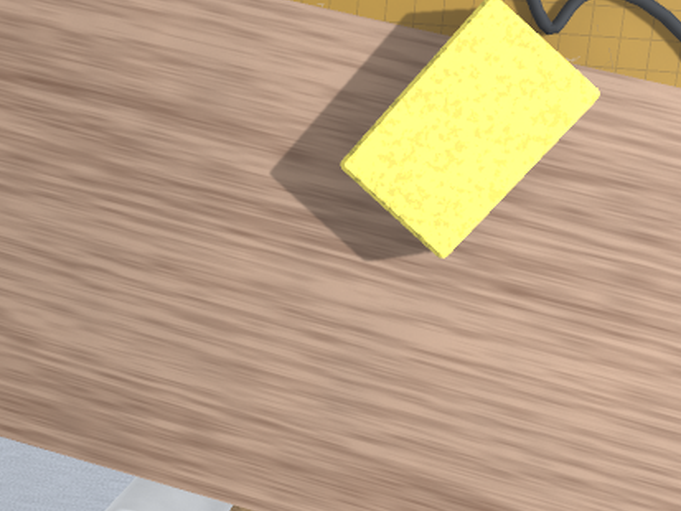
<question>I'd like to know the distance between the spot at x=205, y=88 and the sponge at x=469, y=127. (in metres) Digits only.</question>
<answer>0.129</answer>
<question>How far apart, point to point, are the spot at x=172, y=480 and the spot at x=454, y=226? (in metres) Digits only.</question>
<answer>0.199</answer>
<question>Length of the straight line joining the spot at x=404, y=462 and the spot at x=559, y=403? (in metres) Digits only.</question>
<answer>0.081</answer>
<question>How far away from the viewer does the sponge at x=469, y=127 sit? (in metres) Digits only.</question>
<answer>0.324</answer>
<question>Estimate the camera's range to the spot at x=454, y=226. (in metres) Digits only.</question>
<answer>0.331</answer>
